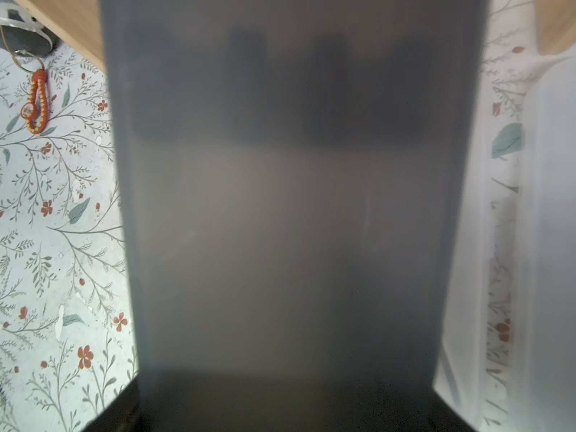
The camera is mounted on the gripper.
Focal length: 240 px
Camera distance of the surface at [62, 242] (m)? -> It's roughly 0.246 m from the lens.
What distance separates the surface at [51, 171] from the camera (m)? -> About 0.271 m.
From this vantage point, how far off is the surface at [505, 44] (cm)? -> About 18.4 cm from the camera.
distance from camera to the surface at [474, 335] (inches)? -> It's about 6.1 in away.
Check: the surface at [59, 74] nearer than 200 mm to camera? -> no
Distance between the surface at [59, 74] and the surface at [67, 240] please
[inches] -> Best guess: 8.8 in.
